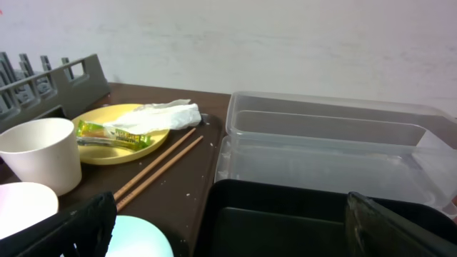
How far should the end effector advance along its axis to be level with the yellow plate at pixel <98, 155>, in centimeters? 24.4 cm
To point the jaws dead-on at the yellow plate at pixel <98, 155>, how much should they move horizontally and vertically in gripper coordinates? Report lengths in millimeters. left by 206 mm, down by 124 mm
